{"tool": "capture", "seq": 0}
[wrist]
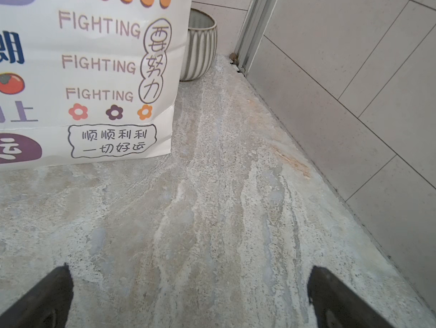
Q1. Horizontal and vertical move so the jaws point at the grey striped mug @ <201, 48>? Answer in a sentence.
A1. Move 0.8 inches to the right and 1.9 inches up.

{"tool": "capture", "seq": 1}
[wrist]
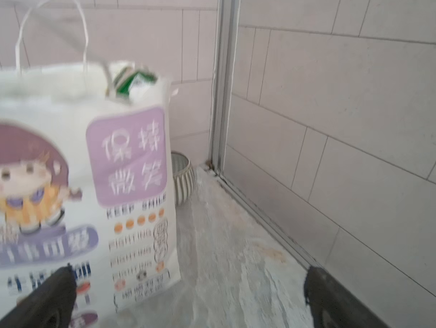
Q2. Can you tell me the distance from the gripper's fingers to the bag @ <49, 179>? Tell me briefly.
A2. Roughly 5.9 inches.

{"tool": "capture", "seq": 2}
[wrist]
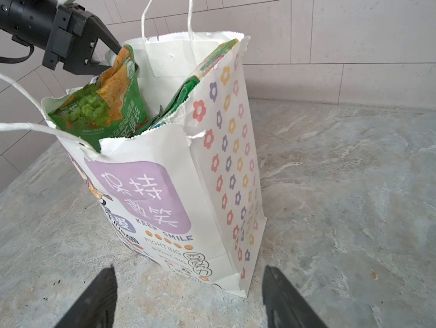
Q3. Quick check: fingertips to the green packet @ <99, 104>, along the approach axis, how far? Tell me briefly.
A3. Close to 7.3 inches.

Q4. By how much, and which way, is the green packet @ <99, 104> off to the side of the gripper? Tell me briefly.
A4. Best guess: 3.6 inches to the left.

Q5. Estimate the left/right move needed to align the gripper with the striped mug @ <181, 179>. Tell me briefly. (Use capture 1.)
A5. About 0.3 inches to the left, I think.

